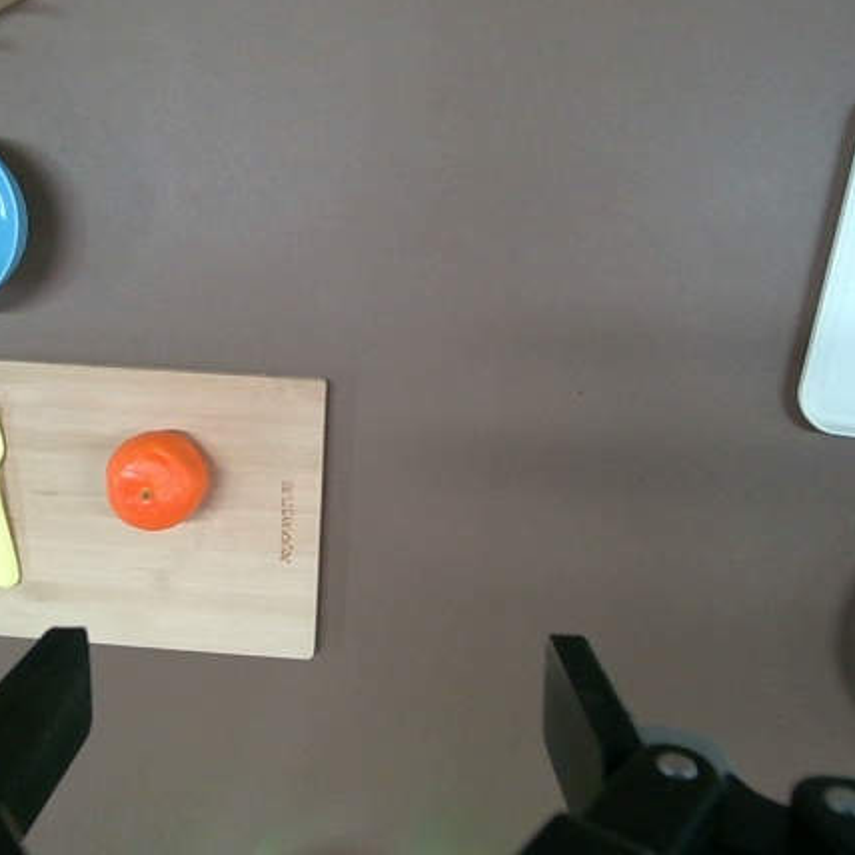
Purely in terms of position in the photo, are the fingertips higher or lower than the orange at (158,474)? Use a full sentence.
In the photo, the fingertips appear lower than the orange at (158,474).
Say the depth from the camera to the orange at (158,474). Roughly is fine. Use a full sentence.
The depth of the orange at (158,474) is 571 mm.
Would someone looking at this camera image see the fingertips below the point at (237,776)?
No.
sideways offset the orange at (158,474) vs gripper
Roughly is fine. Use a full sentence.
To line the gripper up with the orange at (158,474), it needs to move 145 mm left.
